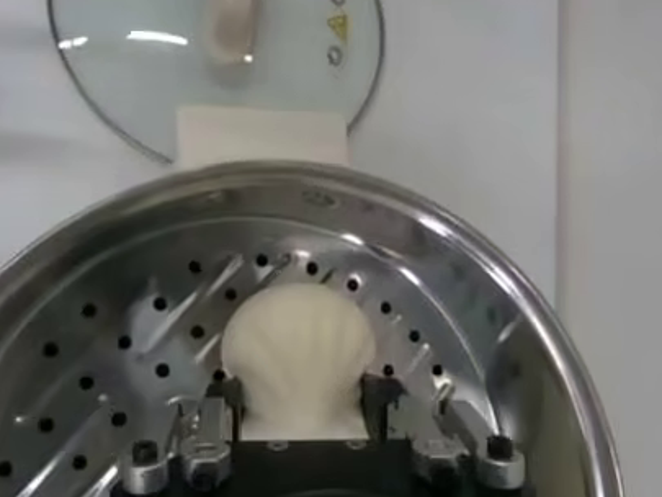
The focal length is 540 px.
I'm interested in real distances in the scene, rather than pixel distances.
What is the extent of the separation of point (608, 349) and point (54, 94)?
53.3 cm

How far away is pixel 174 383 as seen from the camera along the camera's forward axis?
0.837 feet

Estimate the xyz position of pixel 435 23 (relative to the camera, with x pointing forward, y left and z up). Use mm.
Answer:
(527, -97, 212)

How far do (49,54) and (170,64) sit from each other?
9.3cm

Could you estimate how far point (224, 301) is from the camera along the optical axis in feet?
0.888

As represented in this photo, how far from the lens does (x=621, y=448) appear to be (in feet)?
1.683

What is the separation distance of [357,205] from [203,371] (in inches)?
4.38

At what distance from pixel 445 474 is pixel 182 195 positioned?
0.136 meters

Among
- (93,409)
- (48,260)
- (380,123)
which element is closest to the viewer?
(48,260)

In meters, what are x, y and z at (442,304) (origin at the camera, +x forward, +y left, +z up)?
(0.292, -0.058, -0.030)

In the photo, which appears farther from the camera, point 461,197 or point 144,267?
point 461,197

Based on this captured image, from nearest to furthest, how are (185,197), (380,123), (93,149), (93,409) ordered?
(185,197) → (93,409) → (93,149) → (380,123)

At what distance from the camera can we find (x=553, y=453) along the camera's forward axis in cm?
25.7

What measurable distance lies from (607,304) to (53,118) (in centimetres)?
51.4

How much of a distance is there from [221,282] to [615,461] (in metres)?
0.198

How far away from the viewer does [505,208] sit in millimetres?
521

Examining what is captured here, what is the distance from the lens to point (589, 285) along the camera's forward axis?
529 millimetres

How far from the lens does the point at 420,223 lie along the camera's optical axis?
0.236 m

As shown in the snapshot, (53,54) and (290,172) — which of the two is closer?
(290,172)

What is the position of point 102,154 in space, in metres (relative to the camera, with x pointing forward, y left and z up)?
(0.401, 0.176, 0.072)

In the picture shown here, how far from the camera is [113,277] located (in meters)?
0.253

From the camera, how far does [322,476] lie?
0.147 meters

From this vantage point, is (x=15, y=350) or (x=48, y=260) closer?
(x=48, y=260)
